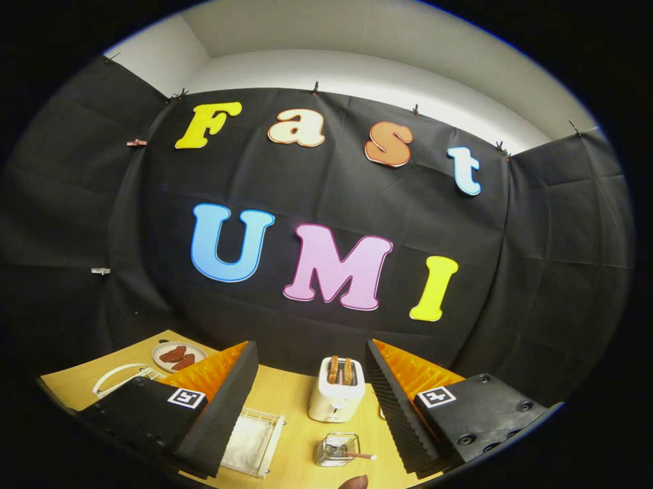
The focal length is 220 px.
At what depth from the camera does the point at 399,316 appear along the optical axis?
2.513 ft

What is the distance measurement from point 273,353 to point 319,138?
0.959 metres

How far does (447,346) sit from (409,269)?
1.514 feet

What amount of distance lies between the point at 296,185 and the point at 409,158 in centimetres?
46.7

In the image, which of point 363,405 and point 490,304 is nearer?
point 363,405

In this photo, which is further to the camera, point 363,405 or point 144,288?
point 144,288

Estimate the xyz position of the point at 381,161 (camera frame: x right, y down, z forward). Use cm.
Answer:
(21.2, -36.4, 78.6)

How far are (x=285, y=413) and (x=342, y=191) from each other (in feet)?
2.742

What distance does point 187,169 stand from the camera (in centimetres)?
75.2

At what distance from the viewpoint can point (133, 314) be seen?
0.707 m

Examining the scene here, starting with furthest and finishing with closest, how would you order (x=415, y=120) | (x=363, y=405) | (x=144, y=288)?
(x=415, y=120) > (x=144, y=288) > (x=363, y=405)

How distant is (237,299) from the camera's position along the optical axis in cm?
73.1

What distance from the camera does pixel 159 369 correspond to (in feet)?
1.402

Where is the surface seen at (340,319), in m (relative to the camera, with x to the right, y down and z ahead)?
(0.051, 0.303, 0.745)

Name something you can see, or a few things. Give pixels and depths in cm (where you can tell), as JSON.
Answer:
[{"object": "wooden table", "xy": [290, 401], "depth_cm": 48.9}, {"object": "white wire rack", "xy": [150, 373]}, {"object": "small clear wire basket", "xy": [336, 449]}, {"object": "white toaster", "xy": [337, 390], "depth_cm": 41.1}, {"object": "white wire tray", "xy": [256, 441]}]

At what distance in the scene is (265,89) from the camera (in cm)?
78.5

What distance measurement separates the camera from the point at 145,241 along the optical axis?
0.728 m

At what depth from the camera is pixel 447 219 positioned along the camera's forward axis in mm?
793
